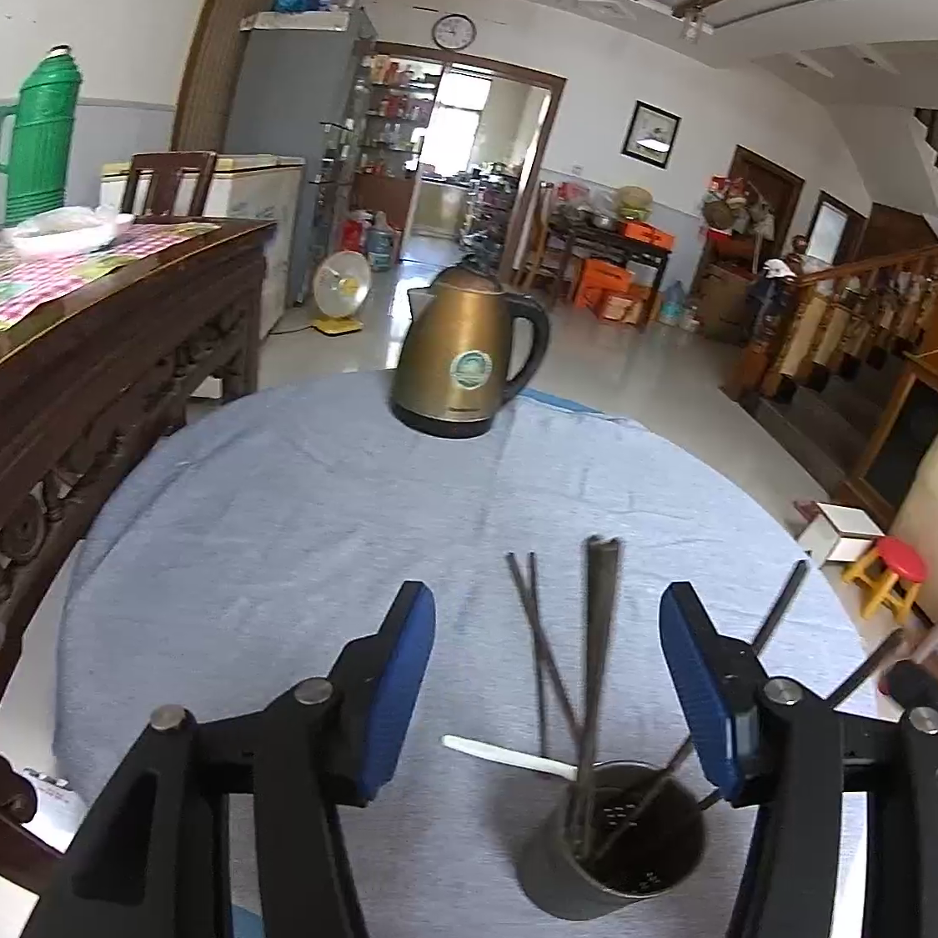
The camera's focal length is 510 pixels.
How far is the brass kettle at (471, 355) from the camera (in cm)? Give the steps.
True span ≈ 21.6 cm
Endpoints: (455, 437), (488, 275)
Span in pixels = √((488 − 455)² + (437 − 275)²) = 165 px
Distance = focal length × true span / span in pixels = 510 × 21.6 / 165 = 66.8 cm
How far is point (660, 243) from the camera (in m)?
3.877
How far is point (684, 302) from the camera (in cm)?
478.7
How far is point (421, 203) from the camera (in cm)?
427.1
